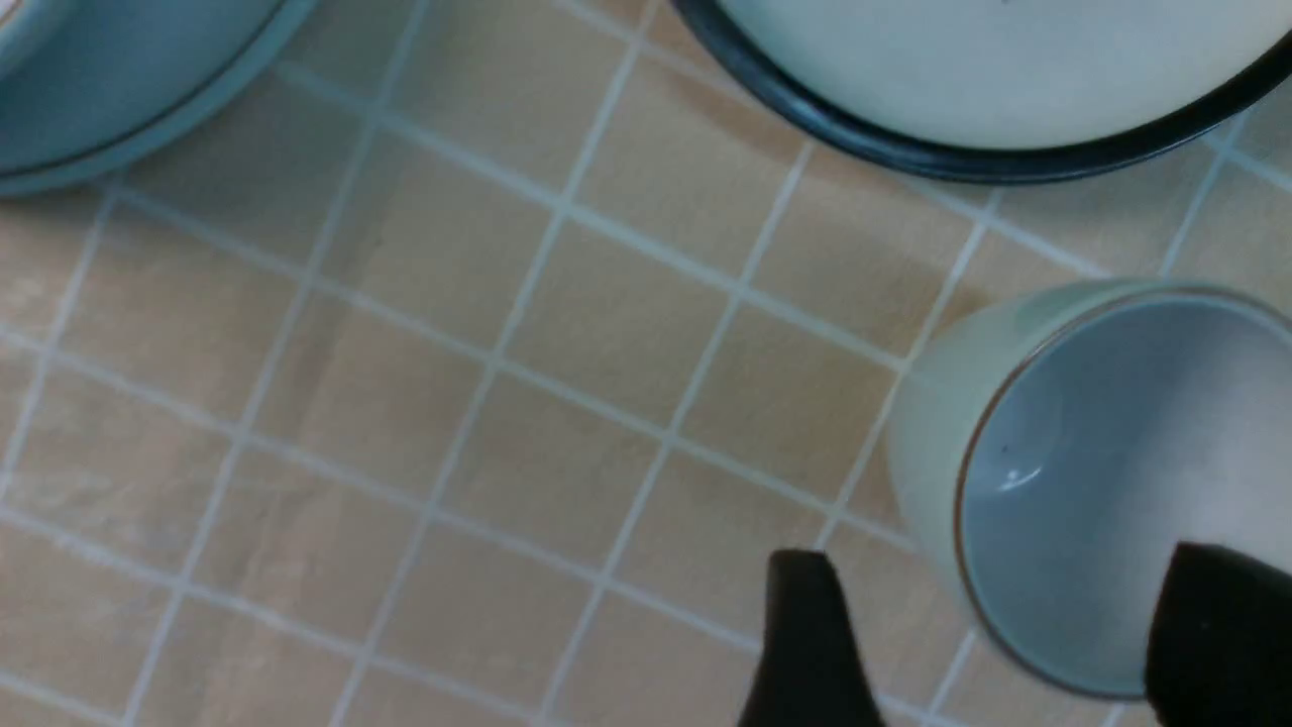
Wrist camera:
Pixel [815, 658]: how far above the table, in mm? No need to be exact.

Around 130mm.

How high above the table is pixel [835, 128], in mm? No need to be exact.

Around 22mm.

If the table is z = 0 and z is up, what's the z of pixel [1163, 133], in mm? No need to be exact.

Around 21mm.

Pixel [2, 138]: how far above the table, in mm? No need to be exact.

Around 17mm.

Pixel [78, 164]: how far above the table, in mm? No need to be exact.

Around 17mm.

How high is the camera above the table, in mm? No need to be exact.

Around 222mm.

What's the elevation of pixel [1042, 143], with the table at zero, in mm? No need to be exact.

Around 18mm.

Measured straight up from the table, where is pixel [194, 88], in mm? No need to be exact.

Around 18mm.

